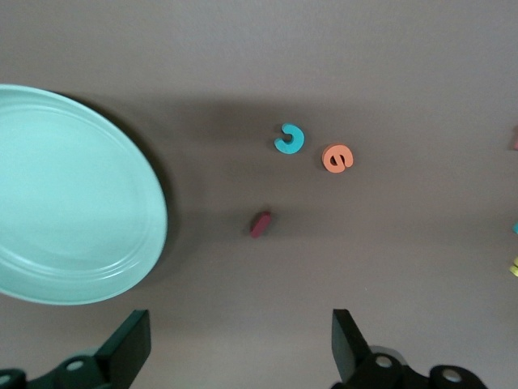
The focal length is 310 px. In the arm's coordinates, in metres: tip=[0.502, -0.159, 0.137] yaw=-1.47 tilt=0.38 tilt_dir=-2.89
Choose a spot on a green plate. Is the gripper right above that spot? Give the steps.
Green plate: pixel (74, 195)
Going straight down, the gripper lands at: (240, 197)
Gap right in the picture ≈ -0.147 m
Gap up in the picture ≈ 0.011 m
Picture right, in the arm's axes = (cos(yaw), sin(yaw)) = (cos(-1.47), sin(-1.47)) = (0.101, -0.995)
Picture up, in the arm's axes = (-sin(yaw), cos(yaw)) = (0.995, 0.101)
Move = gap right · picture right + gap up · picture up = -0.147 · (0.101, -0.995) + 0.011 · (0.995, 0.101) = (-0.004, 0.147) m
Goal = tip + move = (0.502, -0.159) + (-0.004, 0.147) = (0.498, -0.012) m
Distance to move = √((-0.004)² + 0.147²) = 0.147 m
Lined up (within 0.02 m)? 0.147 ≥ 0.02, so no
